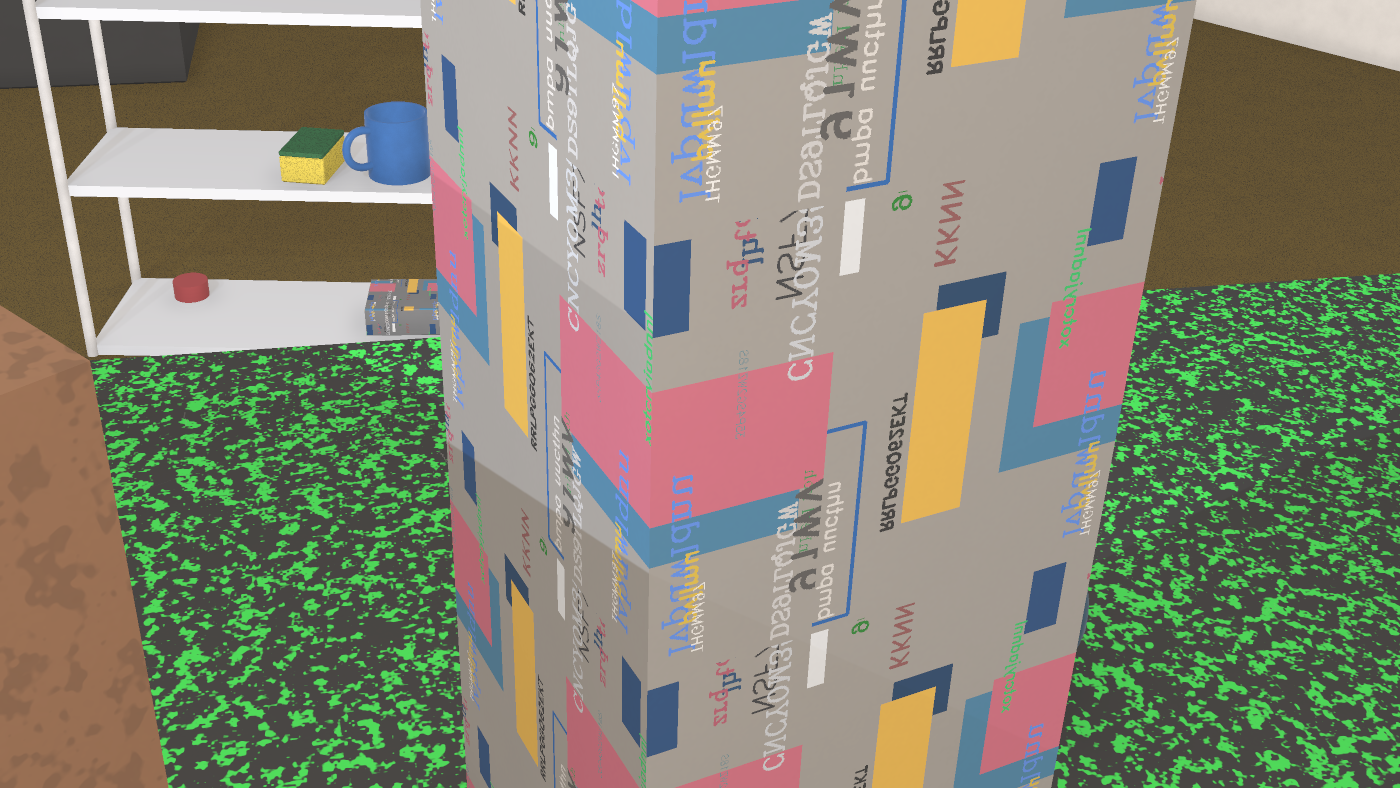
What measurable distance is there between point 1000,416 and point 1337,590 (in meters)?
0.219

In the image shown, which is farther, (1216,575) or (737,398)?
(1216,575)

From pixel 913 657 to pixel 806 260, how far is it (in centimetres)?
6.5

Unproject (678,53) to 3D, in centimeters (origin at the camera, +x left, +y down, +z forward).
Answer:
(0.2, -3.2, 15.4)

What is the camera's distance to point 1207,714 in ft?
1.117

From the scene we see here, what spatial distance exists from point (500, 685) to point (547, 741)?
0.020m

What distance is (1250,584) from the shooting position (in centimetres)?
38.1

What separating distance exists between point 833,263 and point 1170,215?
2.545 m

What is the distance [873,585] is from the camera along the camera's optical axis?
0.661 ft

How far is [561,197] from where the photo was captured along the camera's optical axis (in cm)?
18.3

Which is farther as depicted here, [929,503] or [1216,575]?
[1216,575]

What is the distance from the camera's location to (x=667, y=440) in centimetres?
17.5

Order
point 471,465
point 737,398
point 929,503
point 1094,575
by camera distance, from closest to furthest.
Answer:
point 737,398 → point 929,503 → point 471,465 → point 1094,575

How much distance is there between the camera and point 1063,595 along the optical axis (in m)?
0.220

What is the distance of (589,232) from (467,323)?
54mm

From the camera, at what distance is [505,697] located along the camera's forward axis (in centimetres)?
25.1

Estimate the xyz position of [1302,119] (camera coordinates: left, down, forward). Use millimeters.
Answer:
(-1119, -510, 2999)

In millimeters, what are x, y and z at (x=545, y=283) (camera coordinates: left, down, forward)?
(19, -13, 194)

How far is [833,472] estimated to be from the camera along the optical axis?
18.9cm

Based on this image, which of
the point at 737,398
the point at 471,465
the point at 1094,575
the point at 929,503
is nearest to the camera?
the point at 737,398

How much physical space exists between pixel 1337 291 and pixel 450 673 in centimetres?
32.5

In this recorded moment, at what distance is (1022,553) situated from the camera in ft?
0.695

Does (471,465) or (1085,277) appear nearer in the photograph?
(1085,277)
